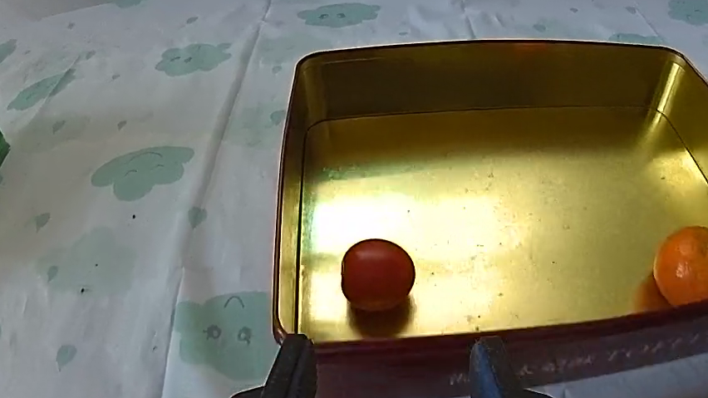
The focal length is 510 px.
1. If the tomato at pixel 378,273 is to end up where the orange at pixel 695,264 is now, must it go right or left in the camera view?
(A) left
(B) right
B
2. Name the side of the tomato at pixel 378,273 where the orange at pixel 695,264 isn't, right or left.
(A) right
(B) left
B
